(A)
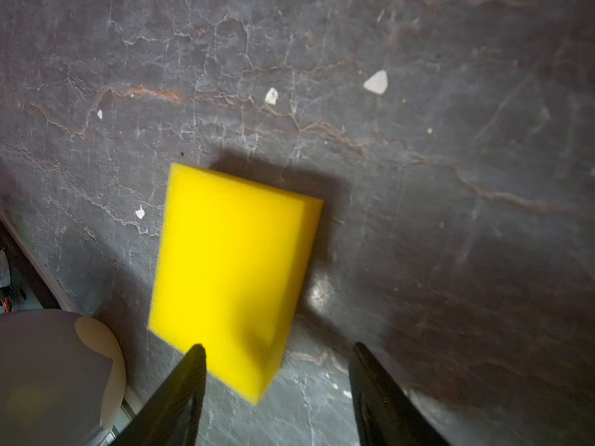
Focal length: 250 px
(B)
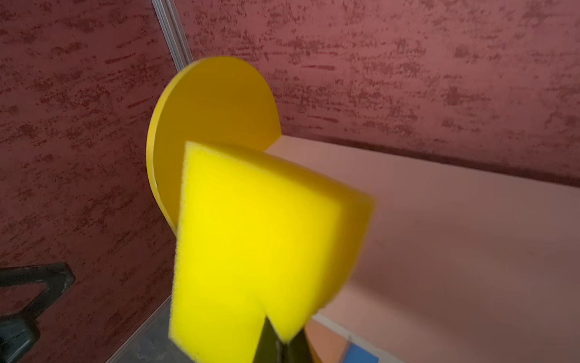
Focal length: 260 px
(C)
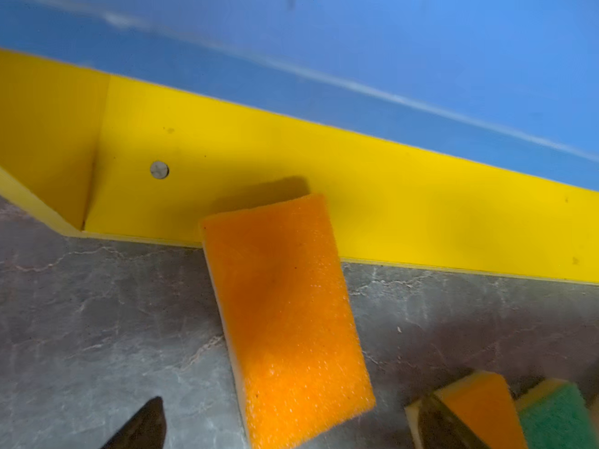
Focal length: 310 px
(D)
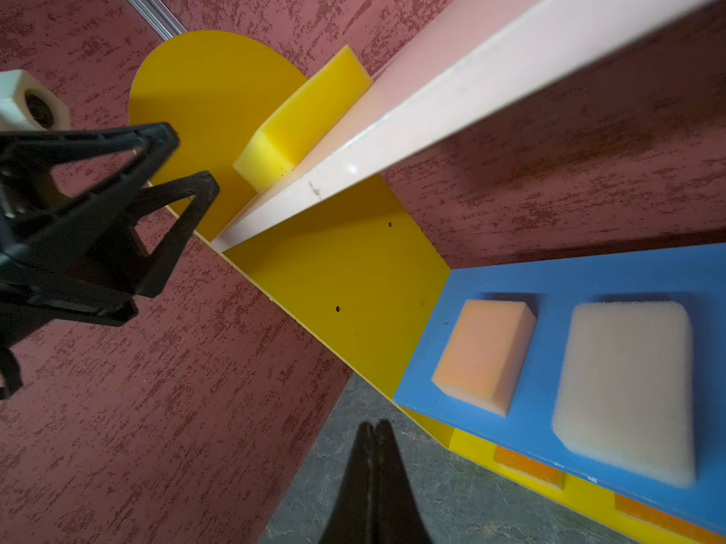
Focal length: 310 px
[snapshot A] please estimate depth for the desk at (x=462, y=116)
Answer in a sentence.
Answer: I'd say 0.10 meters.
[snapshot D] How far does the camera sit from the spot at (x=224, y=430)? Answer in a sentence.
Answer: It's 0.62 meters away.
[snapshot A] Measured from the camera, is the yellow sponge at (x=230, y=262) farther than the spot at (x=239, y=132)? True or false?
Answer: False.
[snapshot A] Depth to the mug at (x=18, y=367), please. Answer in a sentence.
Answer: It's roughly 0.12 meters from the lens.
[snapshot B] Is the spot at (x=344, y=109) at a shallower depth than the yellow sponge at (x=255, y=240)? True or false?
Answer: False.
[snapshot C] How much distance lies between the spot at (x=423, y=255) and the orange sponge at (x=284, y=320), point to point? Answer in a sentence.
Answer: It comes to 0.11 meters.
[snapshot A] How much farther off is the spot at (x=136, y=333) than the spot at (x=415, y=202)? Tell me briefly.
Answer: Something like 0.07 meters.
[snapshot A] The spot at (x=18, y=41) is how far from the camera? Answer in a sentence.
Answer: The camera is 0.21 meters from the spot at (x=18, y=41).
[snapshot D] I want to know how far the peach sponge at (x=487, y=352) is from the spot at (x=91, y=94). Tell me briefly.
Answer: Roughly 0.72 meters.
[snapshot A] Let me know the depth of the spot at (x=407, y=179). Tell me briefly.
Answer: Maybe 0.10 meters.
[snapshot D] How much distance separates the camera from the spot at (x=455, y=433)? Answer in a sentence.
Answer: It's about 0.44 meters away.
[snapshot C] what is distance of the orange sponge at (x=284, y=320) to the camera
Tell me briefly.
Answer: Approximately 0.16 meters.
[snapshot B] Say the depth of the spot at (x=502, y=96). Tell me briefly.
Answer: Depth: 0.33 meters.
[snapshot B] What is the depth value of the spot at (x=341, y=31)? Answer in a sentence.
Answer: I'd estimate 0.39 meters.
